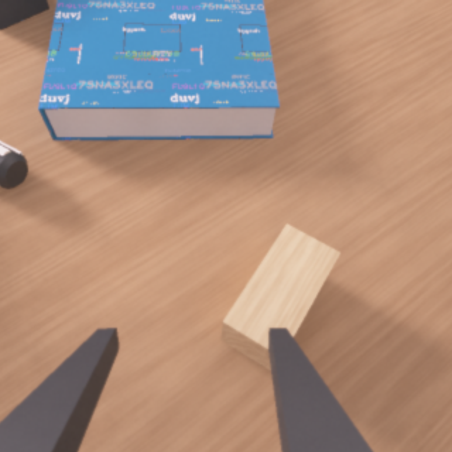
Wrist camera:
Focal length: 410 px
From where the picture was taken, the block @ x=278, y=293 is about 18 cm away.
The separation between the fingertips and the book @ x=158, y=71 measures 18 cm.
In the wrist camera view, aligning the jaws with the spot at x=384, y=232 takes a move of 10 cm to the right and 1 cm up.
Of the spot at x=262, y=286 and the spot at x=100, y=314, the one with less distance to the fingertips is the spot at x=262, y=286.
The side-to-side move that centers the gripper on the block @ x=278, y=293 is 4 cm to the right.
